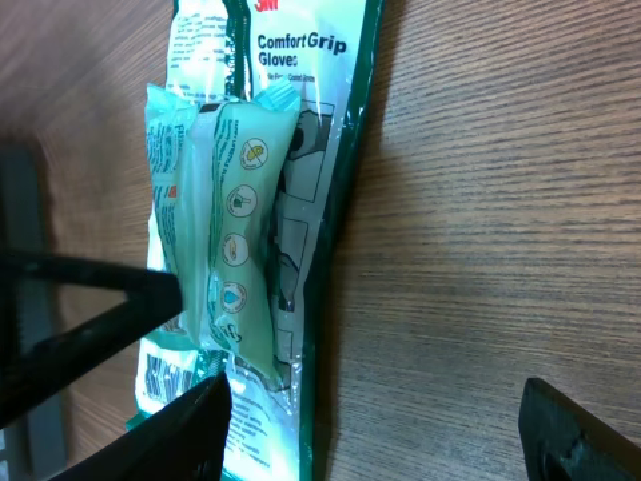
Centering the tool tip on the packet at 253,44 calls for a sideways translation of 54 mm left.
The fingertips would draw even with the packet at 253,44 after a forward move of 133 mm.
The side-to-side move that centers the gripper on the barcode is 117 mm left.
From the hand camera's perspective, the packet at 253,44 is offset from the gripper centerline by 70 mm up.
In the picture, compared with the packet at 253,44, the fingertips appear lower.
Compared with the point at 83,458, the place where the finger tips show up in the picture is higher.
